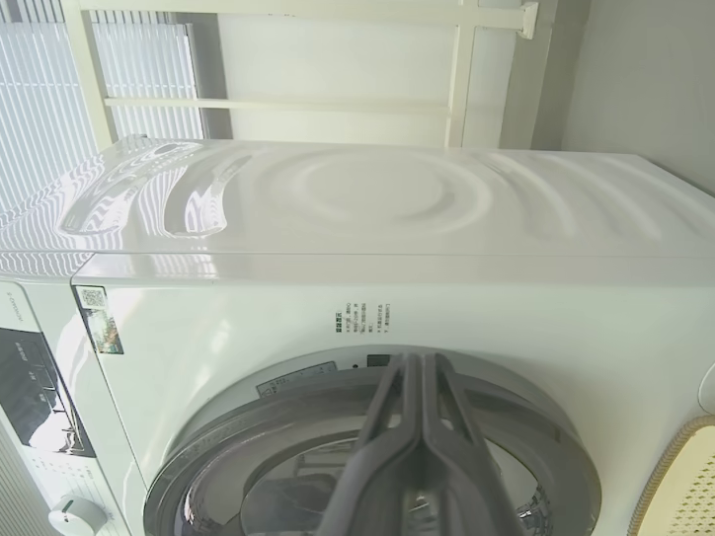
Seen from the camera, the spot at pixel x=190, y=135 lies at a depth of 140.6 cm.
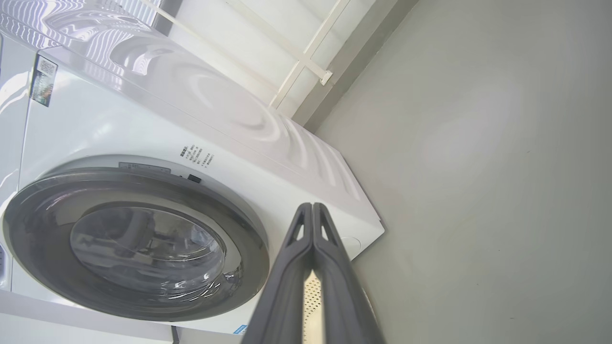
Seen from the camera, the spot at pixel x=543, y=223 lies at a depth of 36.5 cm.
